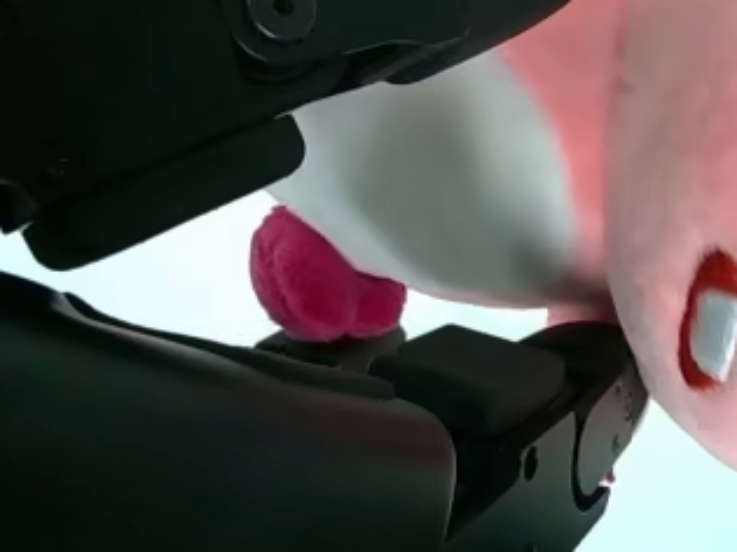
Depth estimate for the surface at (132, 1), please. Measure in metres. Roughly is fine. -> roughly 0.08m
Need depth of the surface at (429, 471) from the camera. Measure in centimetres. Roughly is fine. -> roughly 8cm
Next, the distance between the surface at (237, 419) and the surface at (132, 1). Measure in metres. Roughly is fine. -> roughly 0.04m
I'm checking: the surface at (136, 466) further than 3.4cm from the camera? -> yes
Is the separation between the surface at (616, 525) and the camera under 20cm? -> no
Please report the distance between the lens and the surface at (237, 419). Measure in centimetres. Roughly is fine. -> roughly 7cm
